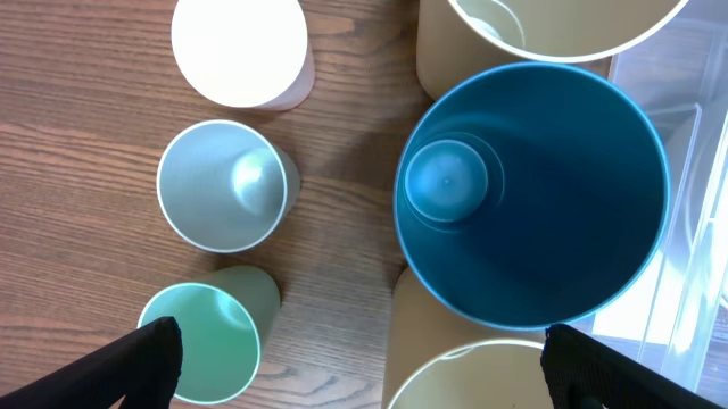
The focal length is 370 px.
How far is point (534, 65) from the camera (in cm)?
11.5
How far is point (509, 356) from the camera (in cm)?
23.1
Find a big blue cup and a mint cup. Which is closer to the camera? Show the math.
Big blue cup: at (531, 189), depth ≈ 21.6 cm
Mint cup: at (223, 307), depth ≈ 30.4 cm
Compare the depths: 21.6 < 30.4
Closer to the camera: big blue cup
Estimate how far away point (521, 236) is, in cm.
20.5
